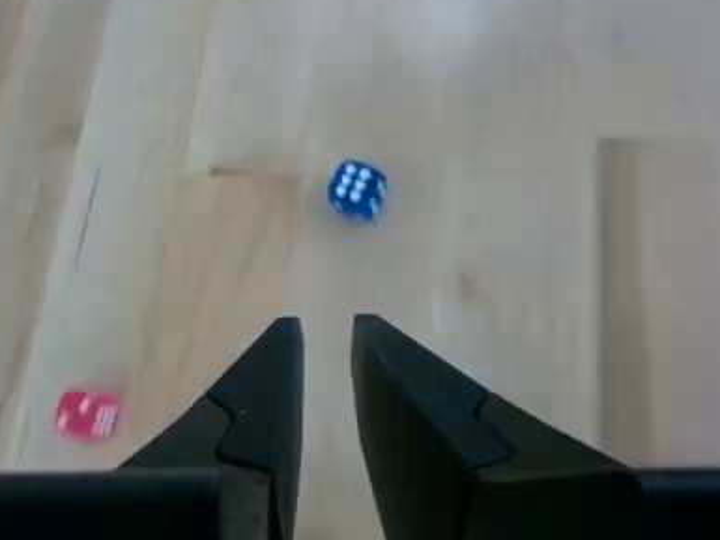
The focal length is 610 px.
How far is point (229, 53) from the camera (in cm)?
22.4
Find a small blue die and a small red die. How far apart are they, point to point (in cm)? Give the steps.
Small blue die: at (358, 189), depth ≈ 18.0 cm
Small red die: at (86, 412), depth ≈ 18.7 cm
Gap in the image plane ≈ 10.6 cm
Depth gap = 18.7 - 18.0 = 0.7 cm
Total distance = √(gap in the image plane² + depth gap²) = √(10.6² + 0.7²) = 10.6 cm
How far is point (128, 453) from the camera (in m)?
0.19
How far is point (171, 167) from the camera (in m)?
0.22
